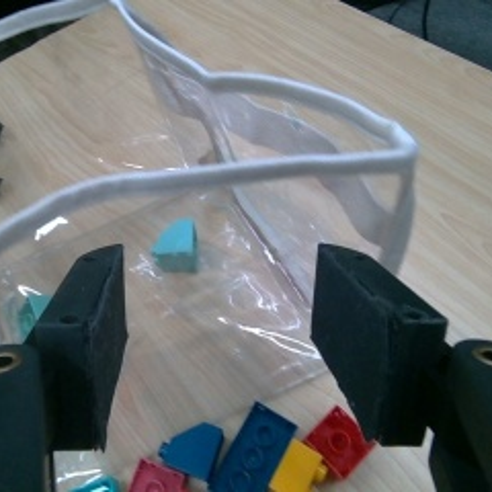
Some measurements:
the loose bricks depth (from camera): 11 in
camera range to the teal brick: 14 in
